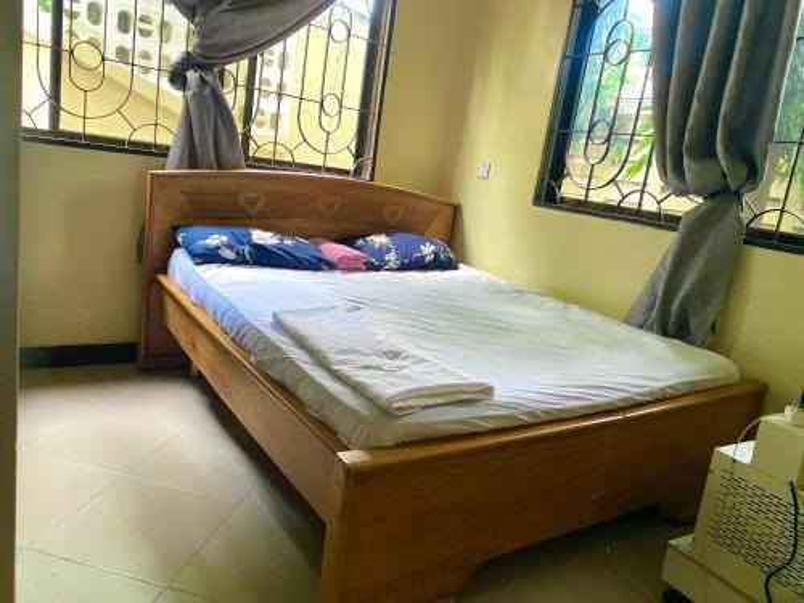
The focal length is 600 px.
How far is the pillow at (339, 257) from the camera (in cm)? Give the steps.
Edges: (311, 241), (367, 257)
Real span ~ 27.8 cm
Apparent span = sqrt((367 - 311)**2 + (257 - 241)**2) = 58 px
Distance = focal length * real span / apparent span = 600 * 27.8 / 58 = 287.6 cm
